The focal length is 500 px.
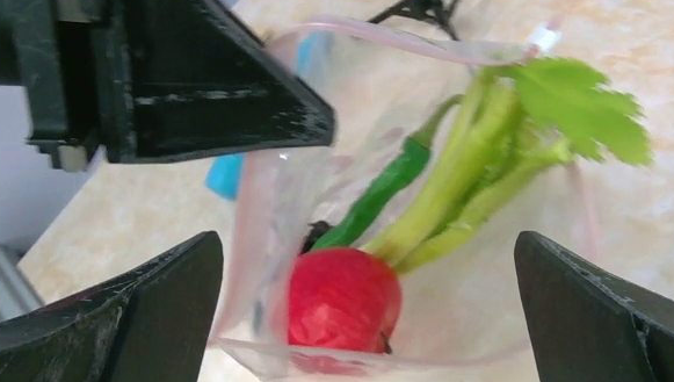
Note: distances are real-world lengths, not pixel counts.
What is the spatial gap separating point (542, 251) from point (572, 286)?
2.0cm

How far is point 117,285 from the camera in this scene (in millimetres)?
105

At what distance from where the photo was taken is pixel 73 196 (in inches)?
27.20

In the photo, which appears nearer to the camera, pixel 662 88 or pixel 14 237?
pixel 662 88

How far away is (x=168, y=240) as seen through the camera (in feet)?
1.907

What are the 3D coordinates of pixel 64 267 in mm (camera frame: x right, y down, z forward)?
(-326, 91, 635)

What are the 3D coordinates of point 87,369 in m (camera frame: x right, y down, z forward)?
(-0.039, 0.028, 0.084)

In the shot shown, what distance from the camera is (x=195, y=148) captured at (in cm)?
19.6

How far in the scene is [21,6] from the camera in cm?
14.6

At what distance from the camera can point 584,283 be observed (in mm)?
98

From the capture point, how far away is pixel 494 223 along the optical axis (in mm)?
427

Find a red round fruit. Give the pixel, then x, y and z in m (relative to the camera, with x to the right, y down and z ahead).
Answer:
(341, 300), at (0.003, 0.062, 0.290)

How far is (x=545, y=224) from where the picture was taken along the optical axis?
40.7 cm

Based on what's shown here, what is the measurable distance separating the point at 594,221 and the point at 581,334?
0.334 meters

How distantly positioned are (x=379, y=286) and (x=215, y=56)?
0.174 m

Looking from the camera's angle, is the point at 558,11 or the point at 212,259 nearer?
the point at 212,259

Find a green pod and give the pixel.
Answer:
(390, 187)

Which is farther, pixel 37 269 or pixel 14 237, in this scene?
pixel 14 237

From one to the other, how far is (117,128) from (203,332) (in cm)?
8.1
